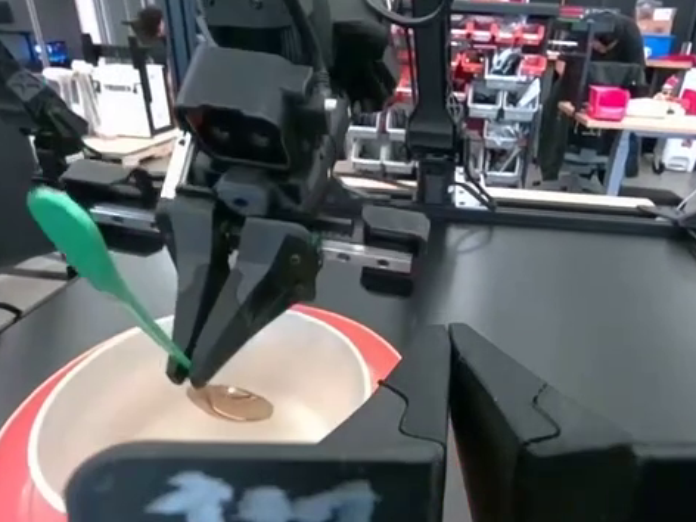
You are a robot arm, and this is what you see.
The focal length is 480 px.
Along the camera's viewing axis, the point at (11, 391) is 0.378 m out.
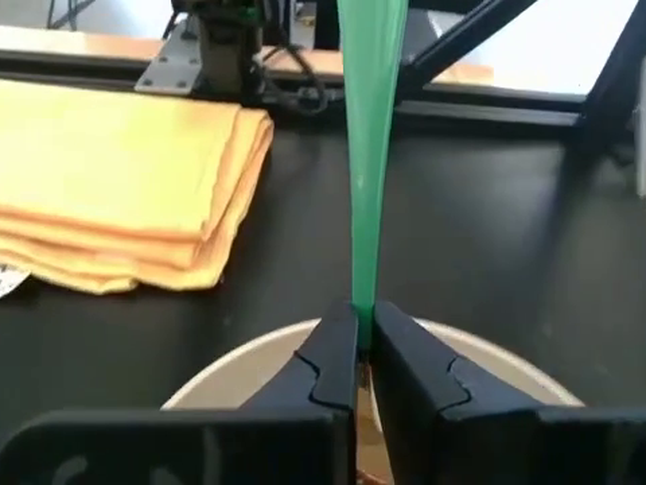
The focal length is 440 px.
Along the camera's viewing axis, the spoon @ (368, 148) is 0.093 m out.
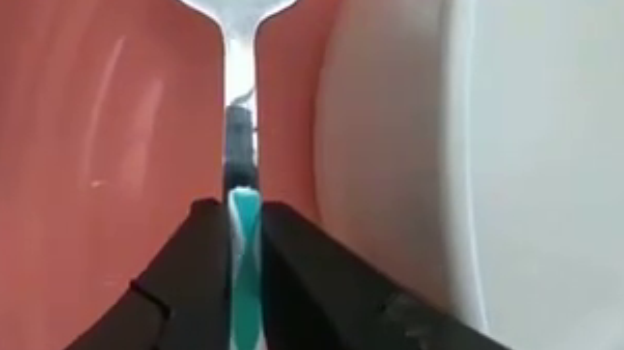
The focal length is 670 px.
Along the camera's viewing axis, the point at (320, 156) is 0.131 m out.
